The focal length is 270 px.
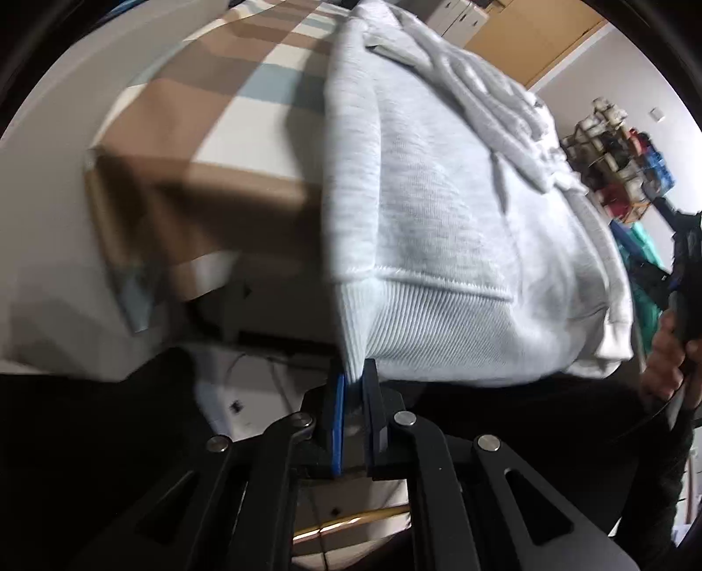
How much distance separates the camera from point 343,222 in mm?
100

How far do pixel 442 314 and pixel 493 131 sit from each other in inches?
6.93

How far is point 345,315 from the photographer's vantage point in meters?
0.100

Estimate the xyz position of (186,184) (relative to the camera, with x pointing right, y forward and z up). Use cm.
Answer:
(-7.0, 9.2, 5.0)

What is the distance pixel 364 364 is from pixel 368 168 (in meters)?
0.081

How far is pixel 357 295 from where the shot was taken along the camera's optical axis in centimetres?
10.1

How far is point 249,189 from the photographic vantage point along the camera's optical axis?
0.100 m

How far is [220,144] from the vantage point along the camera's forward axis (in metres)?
0.099

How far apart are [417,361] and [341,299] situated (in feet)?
0.168

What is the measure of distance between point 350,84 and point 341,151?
1.90 inches

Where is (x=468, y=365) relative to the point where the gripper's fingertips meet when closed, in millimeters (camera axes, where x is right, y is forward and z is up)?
(66, 12, -1)

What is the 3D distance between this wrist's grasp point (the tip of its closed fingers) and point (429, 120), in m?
0.171

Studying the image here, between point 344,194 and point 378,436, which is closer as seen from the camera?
point 378,436

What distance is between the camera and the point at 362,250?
102 millimetres

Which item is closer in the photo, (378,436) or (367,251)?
(378,436)

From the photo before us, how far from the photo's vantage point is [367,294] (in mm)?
104

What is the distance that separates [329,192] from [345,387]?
0.242 feet

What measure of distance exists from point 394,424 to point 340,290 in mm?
51

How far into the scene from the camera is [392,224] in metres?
0.118

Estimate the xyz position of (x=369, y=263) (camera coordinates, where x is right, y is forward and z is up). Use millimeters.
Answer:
(7, 104, 15)

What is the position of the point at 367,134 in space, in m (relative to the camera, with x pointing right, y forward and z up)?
(0.007, 0.107, 0.075)

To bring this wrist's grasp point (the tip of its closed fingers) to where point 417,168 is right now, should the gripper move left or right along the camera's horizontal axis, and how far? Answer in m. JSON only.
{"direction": "right", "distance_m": 0.033}

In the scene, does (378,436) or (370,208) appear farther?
(370,208)

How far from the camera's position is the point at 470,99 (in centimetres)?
16.6
